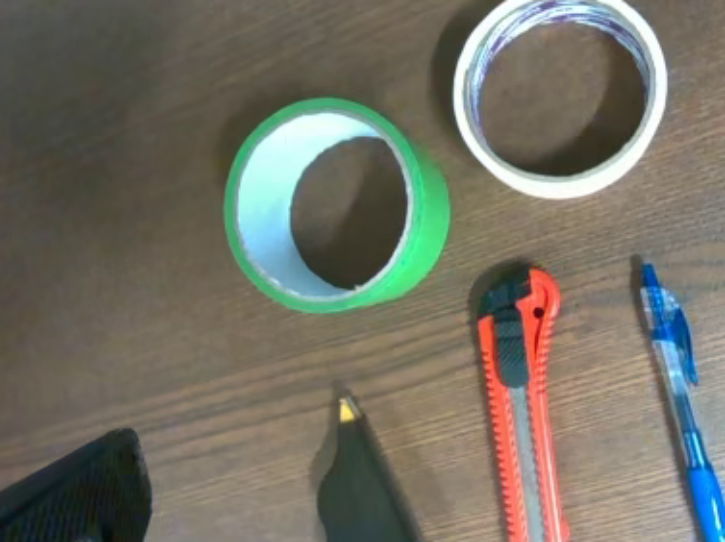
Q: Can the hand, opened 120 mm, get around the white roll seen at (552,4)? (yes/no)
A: Yes.
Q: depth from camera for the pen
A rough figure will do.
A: 270 mm.
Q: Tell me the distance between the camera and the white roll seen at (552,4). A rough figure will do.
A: 276 mm.
